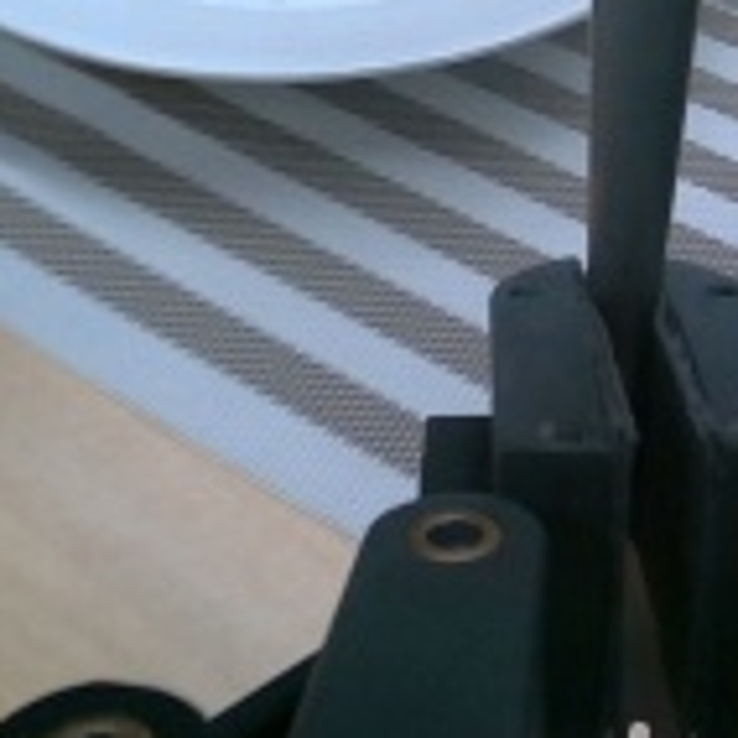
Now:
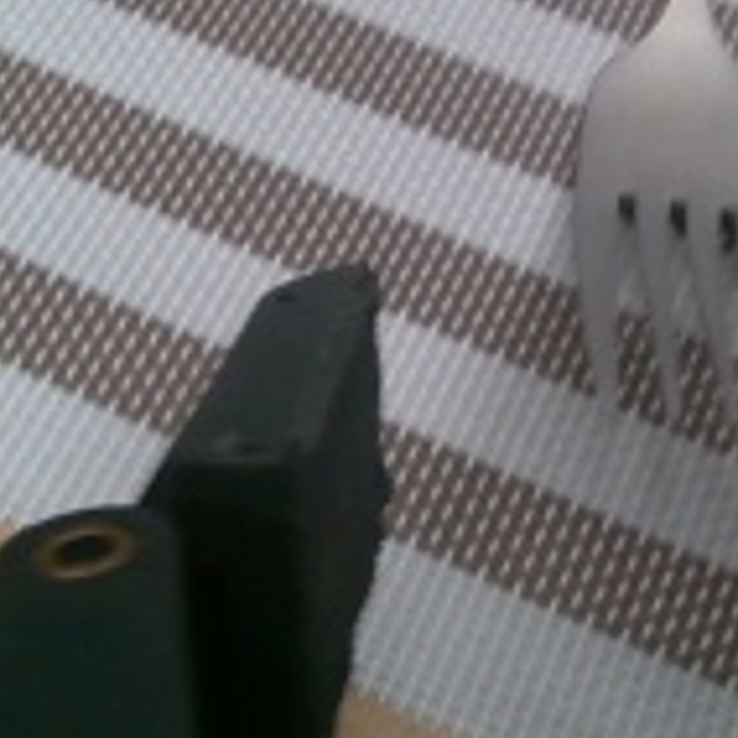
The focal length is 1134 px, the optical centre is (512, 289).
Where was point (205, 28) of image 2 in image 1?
hidden
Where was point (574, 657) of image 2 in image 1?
out of view
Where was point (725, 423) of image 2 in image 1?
out of view
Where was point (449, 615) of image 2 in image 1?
out of view
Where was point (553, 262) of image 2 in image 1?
out of view
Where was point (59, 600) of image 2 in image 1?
on the gripper
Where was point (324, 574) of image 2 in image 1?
on the gripper
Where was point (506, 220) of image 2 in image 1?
out of view
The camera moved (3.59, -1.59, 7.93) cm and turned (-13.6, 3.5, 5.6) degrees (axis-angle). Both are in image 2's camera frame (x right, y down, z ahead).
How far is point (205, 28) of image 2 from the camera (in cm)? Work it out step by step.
Same point in image 1: hidden, so can't triangulate
Depth ≈ 14.1 cm
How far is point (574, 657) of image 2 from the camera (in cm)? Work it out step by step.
Same point in image 1: out of view, so can't triangulate
Depth ≈ 11.4 cm
